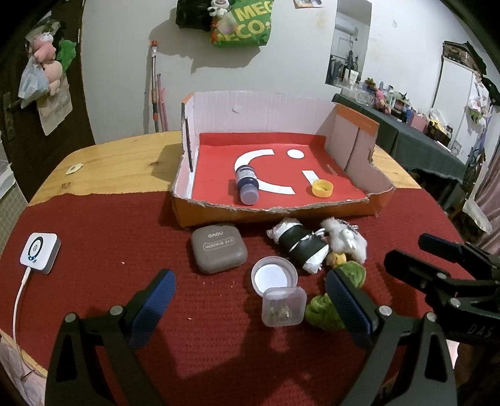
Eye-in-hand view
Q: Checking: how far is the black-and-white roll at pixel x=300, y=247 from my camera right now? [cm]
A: 17.5 centimetres
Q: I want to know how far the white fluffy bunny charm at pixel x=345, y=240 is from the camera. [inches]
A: 6.6 inches
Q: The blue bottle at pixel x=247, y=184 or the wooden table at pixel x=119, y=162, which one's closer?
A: The blue bottle
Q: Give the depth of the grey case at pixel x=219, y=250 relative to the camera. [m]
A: 0.169 metres
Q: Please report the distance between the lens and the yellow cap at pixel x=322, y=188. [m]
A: 0.263 metres
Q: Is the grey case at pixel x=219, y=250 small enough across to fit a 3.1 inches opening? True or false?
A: True
